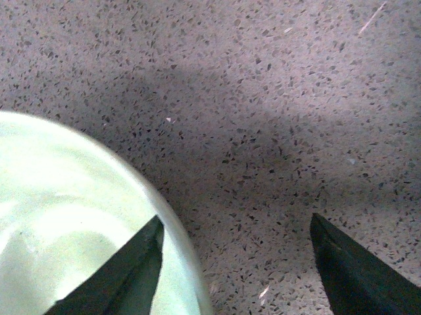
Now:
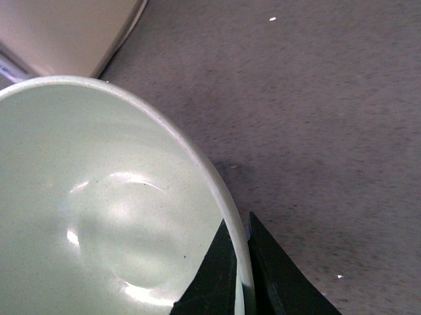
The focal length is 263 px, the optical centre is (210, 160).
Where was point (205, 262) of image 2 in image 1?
on the gripper
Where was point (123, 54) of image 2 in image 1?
out of view
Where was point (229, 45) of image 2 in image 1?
out of view
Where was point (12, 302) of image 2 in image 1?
out of view
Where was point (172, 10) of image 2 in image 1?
out of view
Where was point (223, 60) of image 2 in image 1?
out of view
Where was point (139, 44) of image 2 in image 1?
out of view
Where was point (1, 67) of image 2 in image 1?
out of view
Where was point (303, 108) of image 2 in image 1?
out of view
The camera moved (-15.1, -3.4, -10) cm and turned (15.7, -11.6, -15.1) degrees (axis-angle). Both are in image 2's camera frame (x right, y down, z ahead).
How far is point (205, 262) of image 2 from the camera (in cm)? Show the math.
In image 1: it moves with the camera, so can't triangulate
Depth by eye ≈ 7.2 cm
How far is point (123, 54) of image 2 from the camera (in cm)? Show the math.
In image 1: out of view, so can't triangulate
Depth by eye ≈ 37.5 cm
